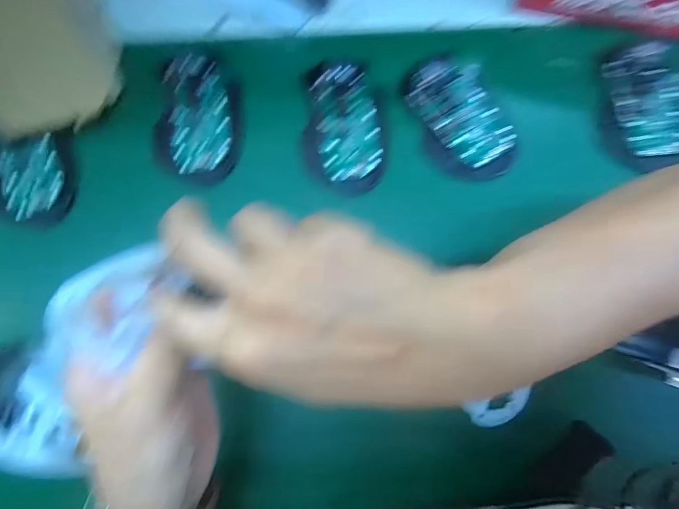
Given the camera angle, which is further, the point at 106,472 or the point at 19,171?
the point at 19,171

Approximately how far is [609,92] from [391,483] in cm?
37.9

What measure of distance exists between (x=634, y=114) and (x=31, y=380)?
507 millimetres

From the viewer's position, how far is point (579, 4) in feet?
0.970

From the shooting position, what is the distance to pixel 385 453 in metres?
0.287

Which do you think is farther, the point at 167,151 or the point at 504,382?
the point at 167,151

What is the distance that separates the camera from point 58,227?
29.3cm

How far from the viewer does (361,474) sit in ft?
0.906

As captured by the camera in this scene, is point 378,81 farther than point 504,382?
Yes

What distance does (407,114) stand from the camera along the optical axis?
0.294 m

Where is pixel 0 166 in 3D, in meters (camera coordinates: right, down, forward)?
(-0.279, -0.073, 0.280)

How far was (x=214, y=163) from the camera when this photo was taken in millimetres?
289

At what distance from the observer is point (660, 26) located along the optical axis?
29.5cm

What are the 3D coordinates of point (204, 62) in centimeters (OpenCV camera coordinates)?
(-11.6, -16.6, 29.3)

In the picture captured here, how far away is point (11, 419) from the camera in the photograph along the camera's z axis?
8.98 inches

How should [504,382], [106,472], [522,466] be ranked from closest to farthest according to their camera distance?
[504,382]
[106,472]
[522,466]

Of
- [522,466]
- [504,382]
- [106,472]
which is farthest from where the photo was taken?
[522,466]

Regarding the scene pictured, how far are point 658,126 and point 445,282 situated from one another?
300 millimetres

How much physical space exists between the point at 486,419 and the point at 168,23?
449mm

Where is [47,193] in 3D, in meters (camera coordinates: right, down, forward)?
(-0.243, -0.050, 0.282)

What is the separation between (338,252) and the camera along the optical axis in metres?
0.124

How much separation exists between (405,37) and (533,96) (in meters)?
0.129

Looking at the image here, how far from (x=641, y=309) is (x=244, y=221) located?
174 mm
